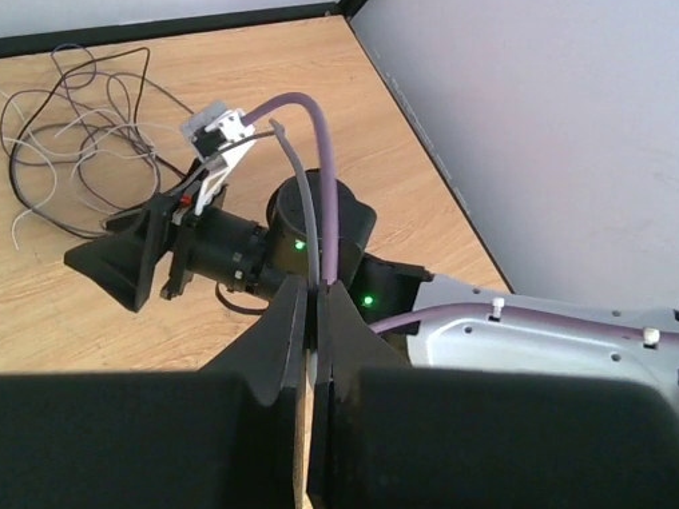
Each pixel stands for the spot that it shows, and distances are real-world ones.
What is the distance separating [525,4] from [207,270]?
1.980 ft

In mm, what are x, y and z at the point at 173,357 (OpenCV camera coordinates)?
(-166, 102, 519)

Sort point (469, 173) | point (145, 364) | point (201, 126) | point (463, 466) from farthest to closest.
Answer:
point (469, 173)
point (145, 364)
point (201, 126)
point (463, 466)

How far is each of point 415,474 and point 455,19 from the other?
2.867 ft

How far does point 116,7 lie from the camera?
0.601 metres

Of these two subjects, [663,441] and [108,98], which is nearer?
[663,441]

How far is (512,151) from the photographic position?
828 mm

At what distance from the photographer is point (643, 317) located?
0.347 metres

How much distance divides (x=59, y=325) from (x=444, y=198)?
0.580m

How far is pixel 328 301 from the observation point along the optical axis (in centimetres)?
12.0

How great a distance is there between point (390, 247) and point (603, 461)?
0.705 meters

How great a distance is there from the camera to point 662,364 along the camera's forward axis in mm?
322

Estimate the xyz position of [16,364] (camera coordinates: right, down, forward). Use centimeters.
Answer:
(-28.0, 9.5, 44.2)

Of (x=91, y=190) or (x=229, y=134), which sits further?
(x=91, y=190)

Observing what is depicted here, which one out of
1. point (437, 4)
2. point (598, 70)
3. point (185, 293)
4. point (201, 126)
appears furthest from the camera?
point (437, 4)

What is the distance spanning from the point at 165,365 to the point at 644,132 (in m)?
0.658

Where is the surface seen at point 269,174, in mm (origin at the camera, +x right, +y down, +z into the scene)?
(-89, -103, 660)

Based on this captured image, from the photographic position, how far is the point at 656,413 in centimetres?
3.5

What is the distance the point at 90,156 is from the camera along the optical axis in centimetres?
53.7

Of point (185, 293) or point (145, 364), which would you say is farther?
point (185, 293)

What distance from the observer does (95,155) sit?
54.0 cm

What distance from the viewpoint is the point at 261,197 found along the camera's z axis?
642 mm

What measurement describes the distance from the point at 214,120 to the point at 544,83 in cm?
56.8
